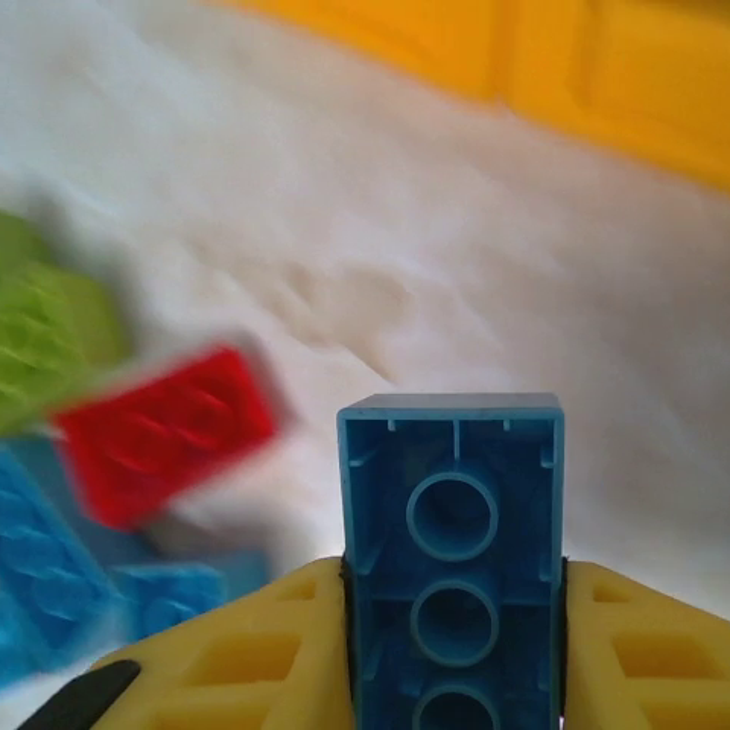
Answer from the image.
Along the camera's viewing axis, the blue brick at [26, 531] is 17.1cm out.
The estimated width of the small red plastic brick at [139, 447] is 3.0cm.
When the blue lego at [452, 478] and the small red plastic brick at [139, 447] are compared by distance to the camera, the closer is the blue lego.
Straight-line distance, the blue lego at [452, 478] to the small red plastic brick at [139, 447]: 11.2cm.
